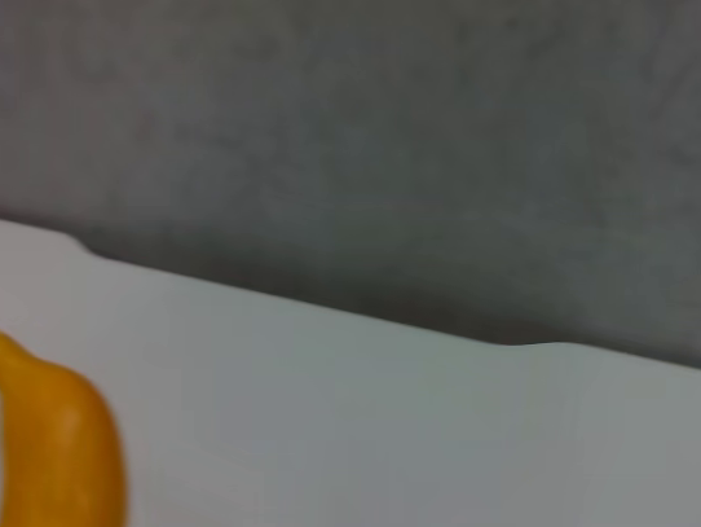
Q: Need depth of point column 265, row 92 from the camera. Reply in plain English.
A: Point column 265, row 92 has a depth from the camera of 21.9 in.
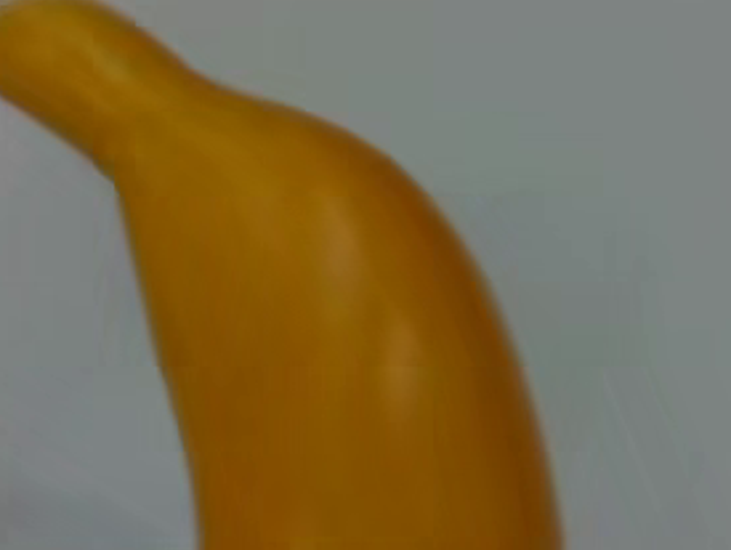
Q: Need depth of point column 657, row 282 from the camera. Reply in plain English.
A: Point column 657, row 282 has a depth from the camera of 12.9 in.
